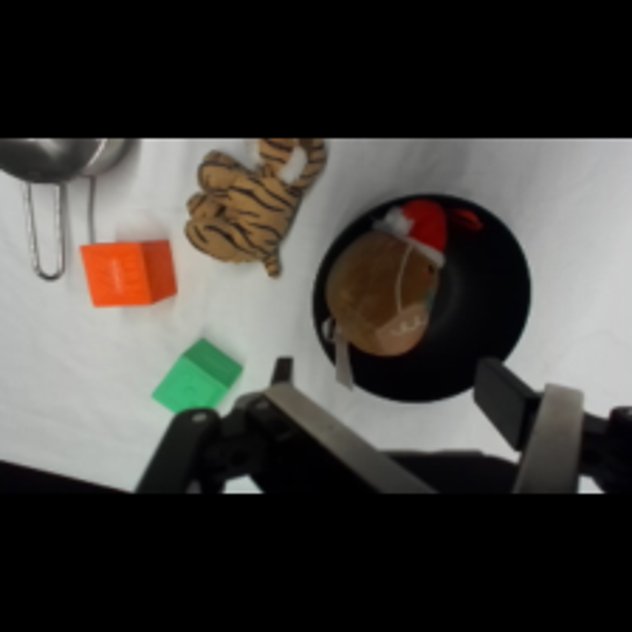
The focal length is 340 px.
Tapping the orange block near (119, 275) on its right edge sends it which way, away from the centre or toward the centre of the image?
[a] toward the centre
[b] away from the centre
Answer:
b
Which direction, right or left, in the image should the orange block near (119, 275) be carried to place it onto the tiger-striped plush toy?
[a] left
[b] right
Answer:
b
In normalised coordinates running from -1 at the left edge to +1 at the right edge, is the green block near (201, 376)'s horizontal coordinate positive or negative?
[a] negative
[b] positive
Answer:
a
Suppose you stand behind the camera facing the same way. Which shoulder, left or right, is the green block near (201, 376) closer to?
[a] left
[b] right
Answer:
a
